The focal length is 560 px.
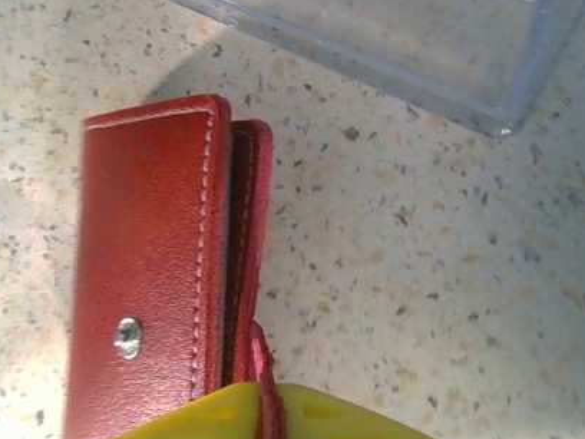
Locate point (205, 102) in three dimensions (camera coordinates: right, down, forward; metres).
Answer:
(-0.021, -0.028, 0.132)

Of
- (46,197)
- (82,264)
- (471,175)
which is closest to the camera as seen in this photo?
(471,175)

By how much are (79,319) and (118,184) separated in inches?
1.56

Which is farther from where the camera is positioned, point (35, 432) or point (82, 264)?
point (35, 432)

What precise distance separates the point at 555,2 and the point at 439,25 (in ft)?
0.080

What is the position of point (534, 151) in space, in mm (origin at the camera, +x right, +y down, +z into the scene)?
(53, -15, 126)

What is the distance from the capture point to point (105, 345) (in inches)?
5.77

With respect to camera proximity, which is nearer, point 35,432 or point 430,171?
point 430,171

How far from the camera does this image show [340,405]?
0.082 meters

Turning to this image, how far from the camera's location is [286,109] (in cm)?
14.8

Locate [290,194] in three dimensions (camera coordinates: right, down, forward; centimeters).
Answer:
(-0.1, -0.7, 14.8)

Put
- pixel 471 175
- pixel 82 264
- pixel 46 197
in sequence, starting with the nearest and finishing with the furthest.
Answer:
1. pixel 471 175
2. pixel 82 264
3. pixel 46 197

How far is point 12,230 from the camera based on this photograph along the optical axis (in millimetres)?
186

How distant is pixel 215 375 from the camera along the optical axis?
13.0cm

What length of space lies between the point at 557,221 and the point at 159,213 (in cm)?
9.1

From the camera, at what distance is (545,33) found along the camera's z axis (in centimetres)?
12.4

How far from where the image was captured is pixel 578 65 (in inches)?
4.80

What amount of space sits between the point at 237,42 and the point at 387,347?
9.0 centimetres

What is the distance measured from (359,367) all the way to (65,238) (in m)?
0.101

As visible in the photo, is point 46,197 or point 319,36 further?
point 46,197

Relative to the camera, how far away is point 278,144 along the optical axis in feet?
0.488

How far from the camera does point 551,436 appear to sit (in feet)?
0.410

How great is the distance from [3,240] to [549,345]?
16.9cm
